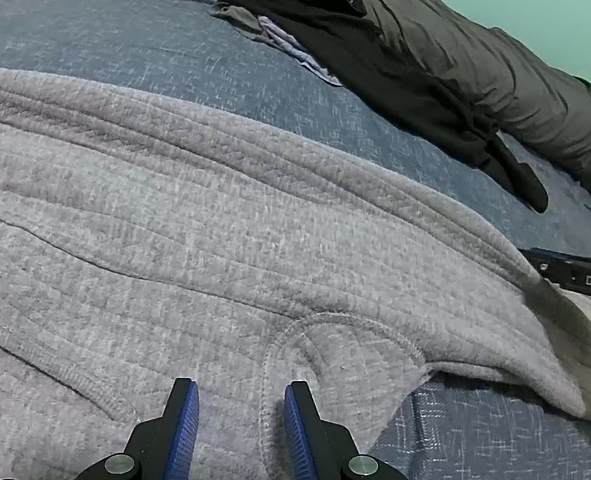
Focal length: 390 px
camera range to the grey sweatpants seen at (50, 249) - 0.127 meters
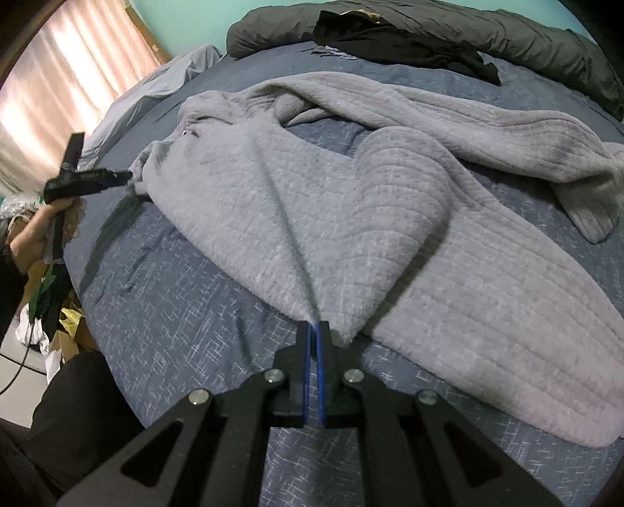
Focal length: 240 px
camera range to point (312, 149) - 0.232 meters
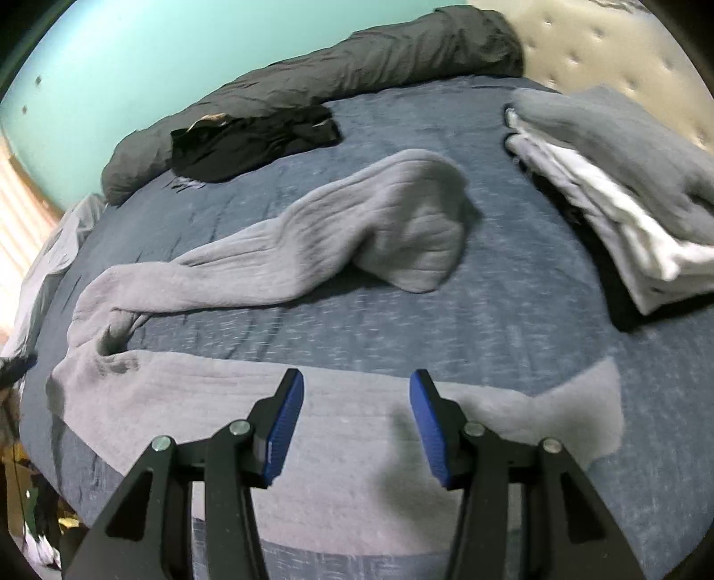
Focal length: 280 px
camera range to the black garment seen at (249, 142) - 0.574 meters
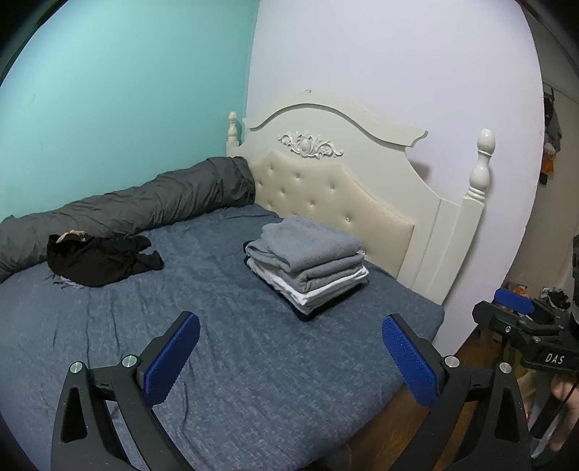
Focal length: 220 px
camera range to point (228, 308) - 0.624 meters
